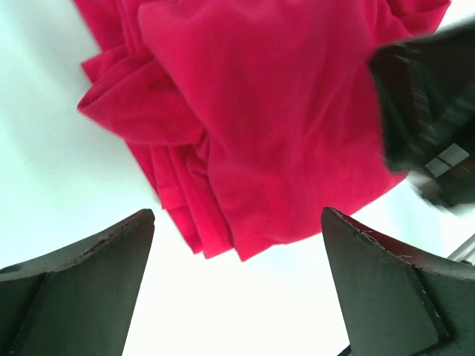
the cloth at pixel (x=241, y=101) sideways distance from gripper (millimetres) = right by 4
the cloth approach depth from the gripper tips (millimetres) = 59
